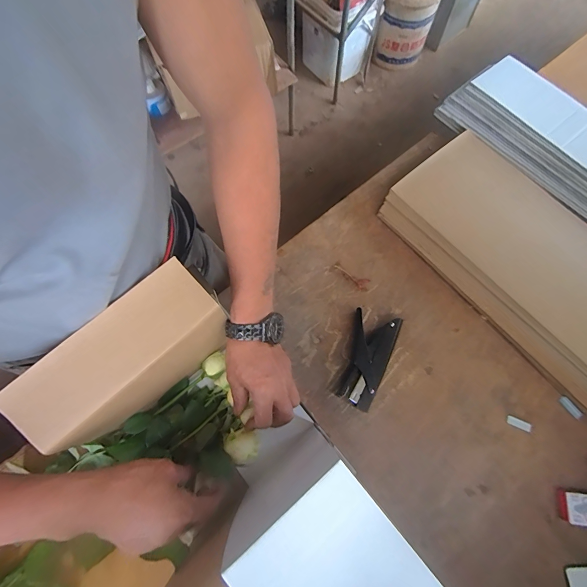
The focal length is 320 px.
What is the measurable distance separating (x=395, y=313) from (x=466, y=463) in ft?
0.779

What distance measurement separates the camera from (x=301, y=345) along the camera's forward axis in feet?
1.694

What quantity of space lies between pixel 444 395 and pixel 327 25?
1488 millimetres

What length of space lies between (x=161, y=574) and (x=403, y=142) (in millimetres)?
1612

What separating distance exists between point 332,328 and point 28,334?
1.261ft

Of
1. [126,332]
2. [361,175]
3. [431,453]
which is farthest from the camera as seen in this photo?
[361,175]

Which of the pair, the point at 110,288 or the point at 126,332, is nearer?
the point at 110,288

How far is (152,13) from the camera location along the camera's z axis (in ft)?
0.722

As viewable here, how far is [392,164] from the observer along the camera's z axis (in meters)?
0.624

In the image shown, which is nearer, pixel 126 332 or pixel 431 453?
pixel 126 332

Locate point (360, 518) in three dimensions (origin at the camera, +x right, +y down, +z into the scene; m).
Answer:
(0.053, 0.179, 0.256)

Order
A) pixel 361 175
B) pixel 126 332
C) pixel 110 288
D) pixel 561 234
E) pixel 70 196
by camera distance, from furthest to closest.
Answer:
pixel 361 175, pixel 561 234, pixel 126 332, pixel 110 288, pixel 70 196

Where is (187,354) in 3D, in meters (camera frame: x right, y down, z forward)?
(-0.127, 0.073, 0.384)

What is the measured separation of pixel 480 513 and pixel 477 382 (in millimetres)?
177

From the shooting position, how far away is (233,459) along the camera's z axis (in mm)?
410

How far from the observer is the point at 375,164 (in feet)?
4.841

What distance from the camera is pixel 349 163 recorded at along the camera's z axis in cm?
151.8

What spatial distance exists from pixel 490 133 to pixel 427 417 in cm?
53.0

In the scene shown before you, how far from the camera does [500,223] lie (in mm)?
530

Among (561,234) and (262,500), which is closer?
(262,500)

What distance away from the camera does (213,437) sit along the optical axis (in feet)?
1.389

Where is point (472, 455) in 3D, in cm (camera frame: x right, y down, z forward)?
(26.1, 23.6, 46.9)

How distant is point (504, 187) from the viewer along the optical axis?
1.794 ft
